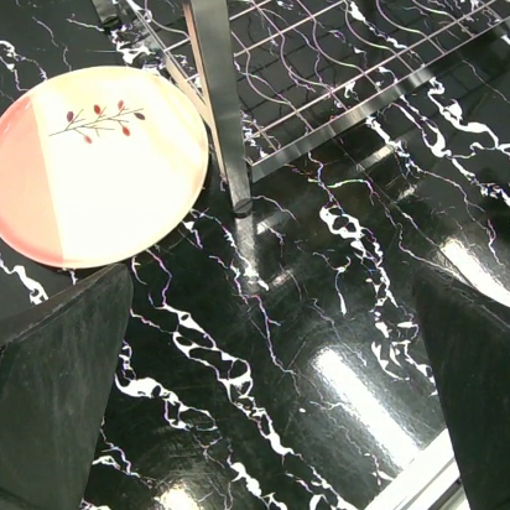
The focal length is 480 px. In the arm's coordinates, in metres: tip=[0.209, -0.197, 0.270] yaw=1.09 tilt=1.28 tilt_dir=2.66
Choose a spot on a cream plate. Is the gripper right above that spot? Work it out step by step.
Cream plate: at (92, 168)
Going straight down, the gripper lands at: (271, 372)
Gap right in the image ≈ -0.170 m
Gap up in the image ≈ 0.176 m
Image right, in the arm's axes = (cos(yaw), sin(yaw)) = (cos(1.09), sin(1.09)) = (0.462, 0.887)
Image up, in the arm's axes = (-sin(yaw), cos(yaw)) = (-0.887, 0.462)
Move = gap right · image right + gap up · image up = -0.170 · (0.462, 0.887) + 0.176 · (-0.887, 0.462) = (-0.235, -0.069) m
Target = tip + move = (0.209, -0.197) + (-0.235, -0.069) = (-0.026, -0.266) m
Length of the move = √((-0.235)² + (-0.069)²) = 0.245 m
Lined up (within 0.02 m)? 0.245 ≥ 0.02, so no
